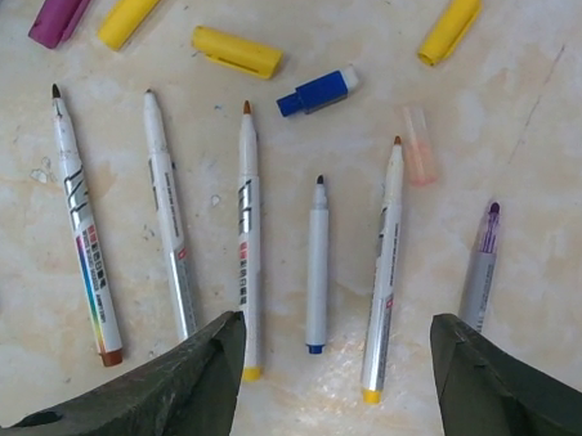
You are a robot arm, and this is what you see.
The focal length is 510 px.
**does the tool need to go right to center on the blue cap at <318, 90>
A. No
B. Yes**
A. No

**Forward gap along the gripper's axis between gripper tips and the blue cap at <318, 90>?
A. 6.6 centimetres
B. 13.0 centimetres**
B. 13.0 centimetres

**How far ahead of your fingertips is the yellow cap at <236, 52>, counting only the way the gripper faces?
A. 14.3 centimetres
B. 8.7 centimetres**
A. 14.3 centimetres

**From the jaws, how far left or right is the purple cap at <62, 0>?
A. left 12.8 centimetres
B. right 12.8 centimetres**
A. left 12.8 centimetres

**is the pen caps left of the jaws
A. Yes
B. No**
A. Yes

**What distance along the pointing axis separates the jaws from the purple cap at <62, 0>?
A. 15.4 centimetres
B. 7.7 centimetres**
A. 15.4 centimetres

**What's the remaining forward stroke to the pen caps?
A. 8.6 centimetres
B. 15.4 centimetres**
B. 15.4 centimetres

